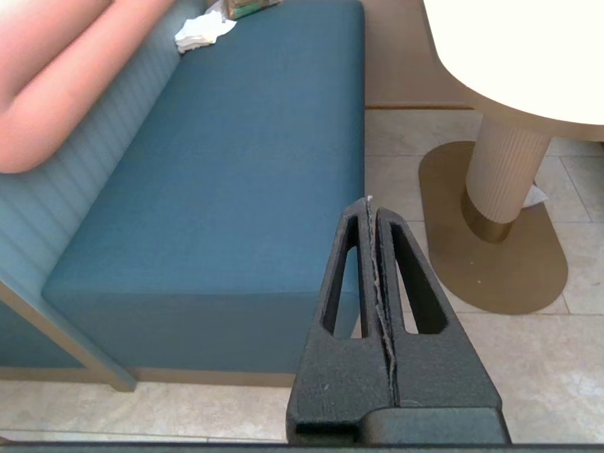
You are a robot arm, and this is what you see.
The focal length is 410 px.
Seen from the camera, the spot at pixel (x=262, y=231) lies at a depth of 66.9 cm.
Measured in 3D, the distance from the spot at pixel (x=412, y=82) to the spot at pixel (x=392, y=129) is 20.3 cm.
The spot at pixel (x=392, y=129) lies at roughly 165.2 cm from the camera.
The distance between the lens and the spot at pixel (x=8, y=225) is 58.1 cm.
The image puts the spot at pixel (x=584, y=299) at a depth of 106.3 cm.
